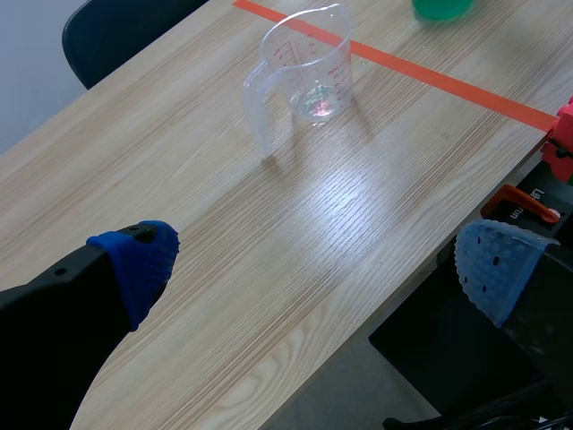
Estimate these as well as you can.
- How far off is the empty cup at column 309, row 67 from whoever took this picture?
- 321 mm from the camera.
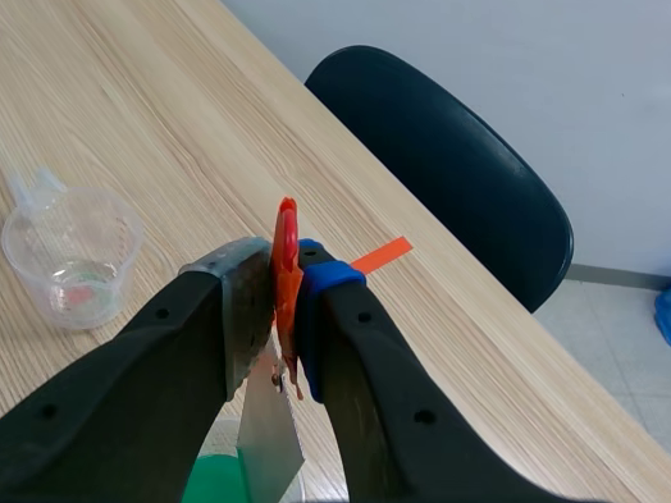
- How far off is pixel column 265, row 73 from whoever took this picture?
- 689 mm from the camera.
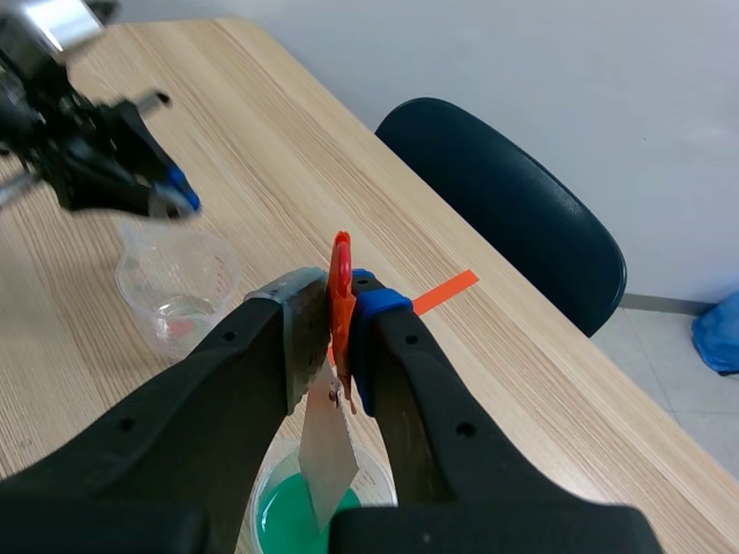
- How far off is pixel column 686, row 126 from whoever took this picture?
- 1063 mm from the camera.
